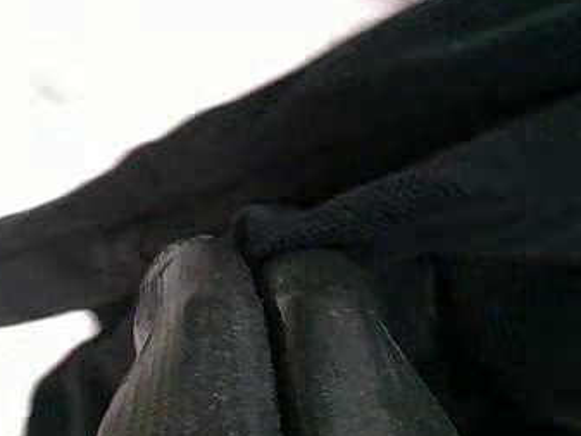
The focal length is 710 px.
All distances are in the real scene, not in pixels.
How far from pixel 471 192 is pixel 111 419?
5.2 centimetres

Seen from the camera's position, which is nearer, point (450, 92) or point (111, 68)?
point (450, 92)

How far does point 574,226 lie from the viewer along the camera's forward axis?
9.7 cm

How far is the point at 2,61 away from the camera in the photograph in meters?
0.820

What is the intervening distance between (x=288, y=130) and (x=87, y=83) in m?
0.837

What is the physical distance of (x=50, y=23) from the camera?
879 mm

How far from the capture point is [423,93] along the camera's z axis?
9.8 centimetres

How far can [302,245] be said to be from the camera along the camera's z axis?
0.084 metres

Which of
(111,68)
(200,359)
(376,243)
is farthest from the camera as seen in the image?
(111,68)

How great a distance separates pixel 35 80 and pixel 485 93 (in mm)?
833

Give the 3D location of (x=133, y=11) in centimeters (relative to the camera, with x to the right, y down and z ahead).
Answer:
(-22.3, -29.3, 96.9)

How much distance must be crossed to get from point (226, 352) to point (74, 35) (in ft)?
3.004

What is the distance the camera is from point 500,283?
0.345 feet

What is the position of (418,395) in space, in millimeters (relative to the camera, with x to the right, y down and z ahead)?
(11, 16, 64)

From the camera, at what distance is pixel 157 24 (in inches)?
38.91

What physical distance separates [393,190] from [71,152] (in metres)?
0.802

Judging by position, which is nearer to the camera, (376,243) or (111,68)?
(376,243)

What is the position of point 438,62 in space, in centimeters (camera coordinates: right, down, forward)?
(1.9, -2.1, 9.6)

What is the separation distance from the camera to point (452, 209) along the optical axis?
0.090 metres

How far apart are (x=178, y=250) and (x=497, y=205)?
0.041m

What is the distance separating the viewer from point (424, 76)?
3.80 inches

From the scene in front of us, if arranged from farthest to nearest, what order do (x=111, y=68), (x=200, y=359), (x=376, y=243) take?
(x=111, y=68) > (x=376, y=243) > (x=200, y=359)

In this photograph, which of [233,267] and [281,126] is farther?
[281,126]
